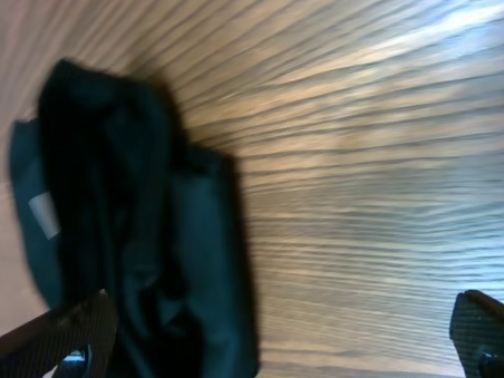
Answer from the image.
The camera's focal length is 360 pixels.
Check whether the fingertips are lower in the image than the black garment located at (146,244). Yes
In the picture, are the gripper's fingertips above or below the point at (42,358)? Above
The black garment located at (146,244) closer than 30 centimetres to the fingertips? Yes
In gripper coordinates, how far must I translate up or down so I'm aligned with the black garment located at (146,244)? Down 5.3 centimetres
